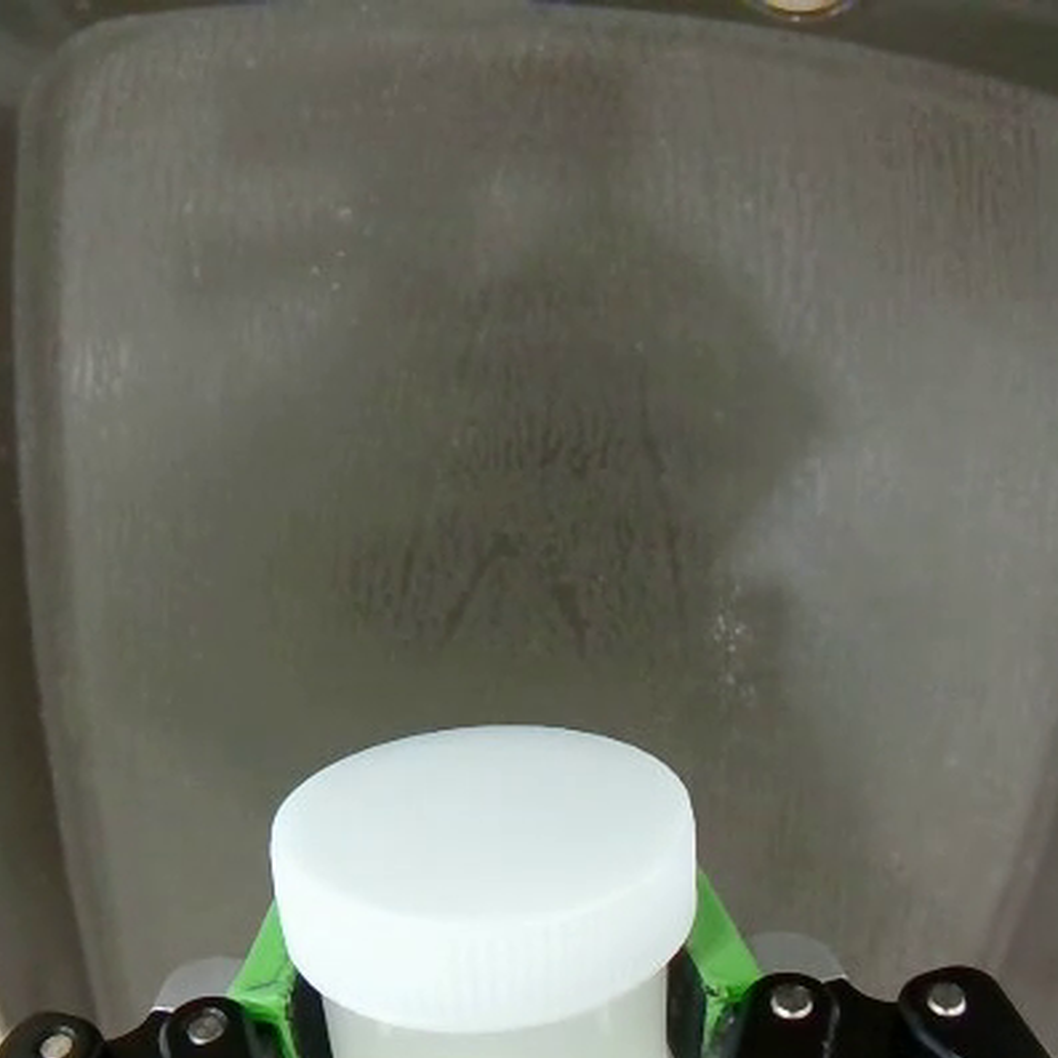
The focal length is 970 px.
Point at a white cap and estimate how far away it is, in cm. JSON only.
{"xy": [470, 878], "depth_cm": 11.5}
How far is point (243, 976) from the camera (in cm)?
12.2
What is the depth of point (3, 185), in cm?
16.0
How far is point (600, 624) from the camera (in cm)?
19.8
